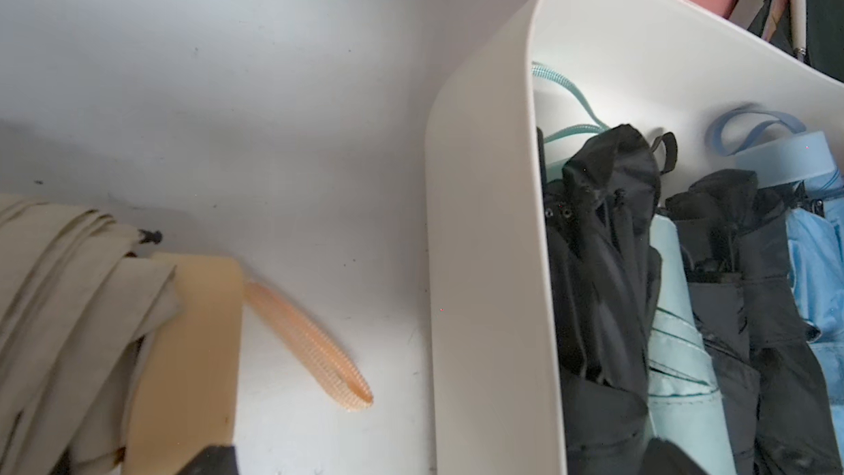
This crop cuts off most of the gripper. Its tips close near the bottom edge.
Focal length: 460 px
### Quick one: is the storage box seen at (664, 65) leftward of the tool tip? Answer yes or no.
no

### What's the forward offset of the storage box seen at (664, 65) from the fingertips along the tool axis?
About 172 mm, forward only.

